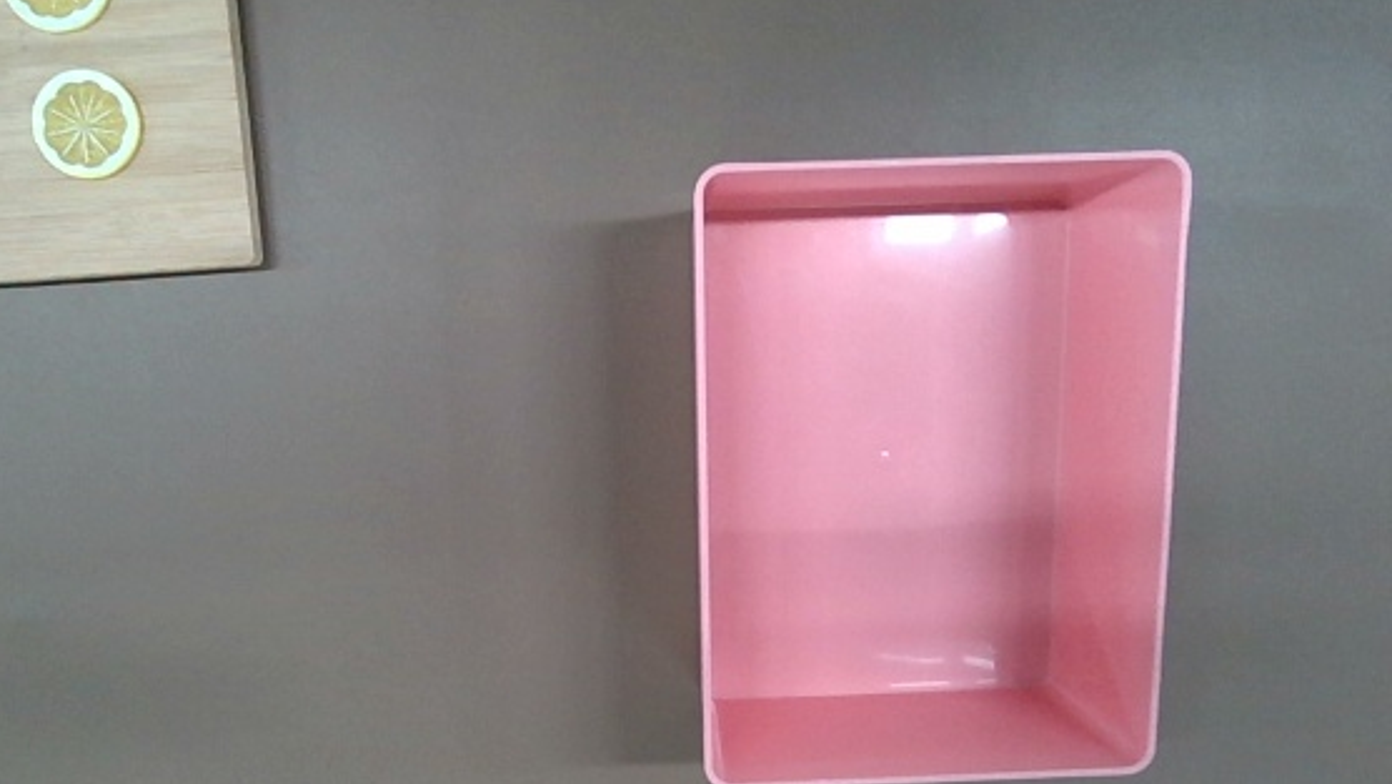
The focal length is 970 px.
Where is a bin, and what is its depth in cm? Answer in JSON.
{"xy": [892, 474], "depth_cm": 58.9}
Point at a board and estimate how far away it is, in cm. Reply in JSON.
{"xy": [166, 224], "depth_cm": 55.0}
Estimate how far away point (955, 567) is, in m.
0.599
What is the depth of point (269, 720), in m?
0.609
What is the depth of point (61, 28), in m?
0.530
